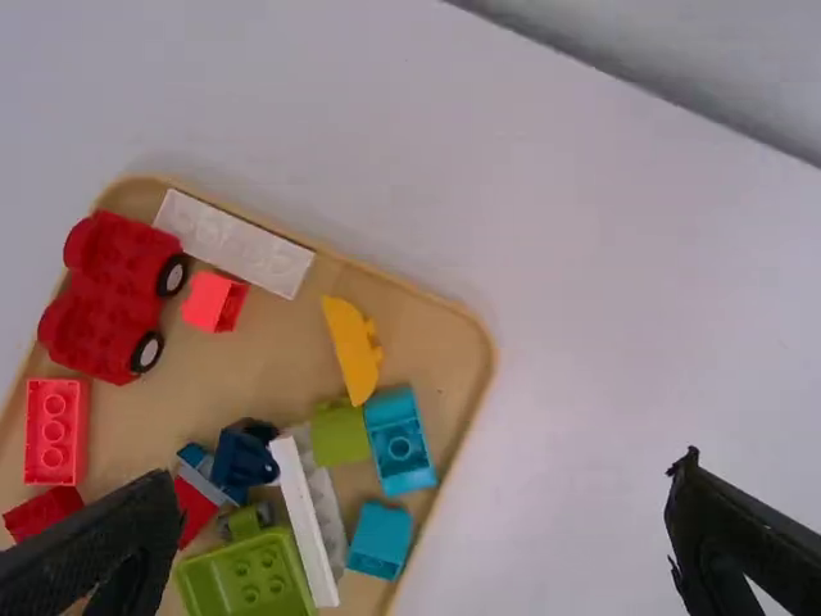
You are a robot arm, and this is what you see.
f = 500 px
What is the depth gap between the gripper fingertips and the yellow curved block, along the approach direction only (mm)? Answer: About 177 mm.
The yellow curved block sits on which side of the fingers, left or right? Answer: Left.
